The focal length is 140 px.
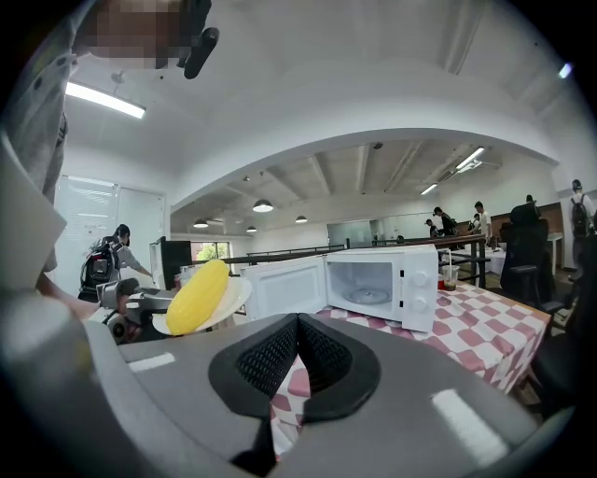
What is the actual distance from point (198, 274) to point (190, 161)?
10.222 feet

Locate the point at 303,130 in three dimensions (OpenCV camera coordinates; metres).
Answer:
(0.049, -1.269, 1.373)

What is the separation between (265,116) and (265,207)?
2084 mm

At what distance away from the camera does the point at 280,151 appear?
146.0cm

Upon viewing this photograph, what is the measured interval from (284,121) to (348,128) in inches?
31.73

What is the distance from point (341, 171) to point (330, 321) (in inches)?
188.48

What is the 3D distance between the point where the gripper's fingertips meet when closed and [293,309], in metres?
0.454

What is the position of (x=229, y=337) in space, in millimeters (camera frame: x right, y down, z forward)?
(-41, 56, 67)

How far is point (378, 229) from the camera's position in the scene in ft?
16.787

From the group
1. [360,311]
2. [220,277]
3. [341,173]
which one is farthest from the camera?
[341,173]

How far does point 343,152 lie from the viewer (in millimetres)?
3305

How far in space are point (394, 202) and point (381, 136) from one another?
4.664 m

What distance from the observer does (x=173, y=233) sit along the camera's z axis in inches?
165.69

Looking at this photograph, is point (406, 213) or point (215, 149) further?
point (406, 213)

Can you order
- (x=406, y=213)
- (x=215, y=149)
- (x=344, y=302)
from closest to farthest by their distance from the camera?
(x=344, y=302)
(x=215, y=149)
(x=406, y=213)

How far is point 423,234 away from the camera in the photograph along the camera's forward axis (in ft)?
14.661

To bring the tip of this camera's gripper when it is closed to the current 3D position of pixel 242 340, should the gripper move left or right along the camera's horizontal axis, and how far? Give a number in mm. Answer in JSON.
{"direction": "left", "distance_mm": 24}

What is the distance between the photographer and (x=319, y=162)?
12.200 feet

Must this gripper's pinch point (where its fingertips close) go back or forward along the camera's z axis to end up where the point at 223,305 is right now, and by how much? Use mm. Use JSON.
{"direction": "forward", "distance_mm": 68}

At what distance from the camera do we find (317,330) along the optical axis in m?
0.083

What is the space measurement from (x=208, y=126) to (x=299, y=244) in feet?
14.475

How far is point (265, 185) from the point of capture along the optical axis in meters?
4.187

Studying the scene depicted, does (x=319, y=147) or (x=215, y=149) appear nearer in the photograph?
(x=319, y=147)

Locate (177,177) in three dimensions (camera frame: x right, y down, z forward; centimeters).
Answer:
(-254.9, -131.9, 225.8)

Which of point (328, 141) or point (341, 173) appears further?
point (341, 173)

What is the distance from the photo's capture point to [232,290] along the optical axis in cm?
20.5

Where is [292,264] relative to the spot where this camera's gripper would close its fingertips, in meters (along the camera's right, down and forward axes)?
(-0.019, 0.037, 0.415)
